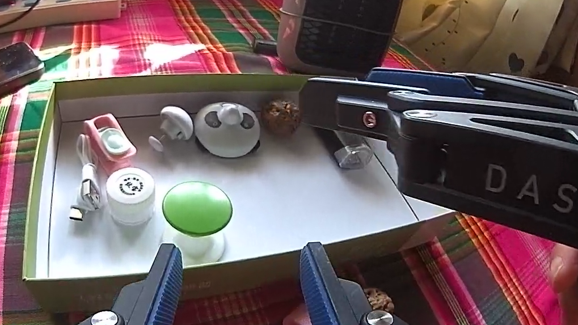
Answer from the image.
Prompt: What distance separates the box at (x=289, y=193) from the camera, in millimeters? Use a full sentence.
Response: Seen from the camera, the box at (x=289, y=193) lies at a depth of 223 mm.

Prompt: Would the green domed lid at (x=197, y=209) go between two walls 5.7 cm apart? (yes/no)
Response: yes

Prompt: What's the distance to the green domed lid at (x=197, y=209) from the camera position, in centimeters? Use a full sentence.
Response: The green domed lid at (x=197, y=209) lies at roughly 16.0 cm from the camera.

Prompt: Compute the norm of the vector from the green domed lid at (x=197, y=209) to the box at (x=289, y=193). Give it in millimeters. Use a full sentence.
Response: The real-world distance between the green domed lid at (x=197, y=209) and the box at (x=289, y=193) is approximately 81 mm.

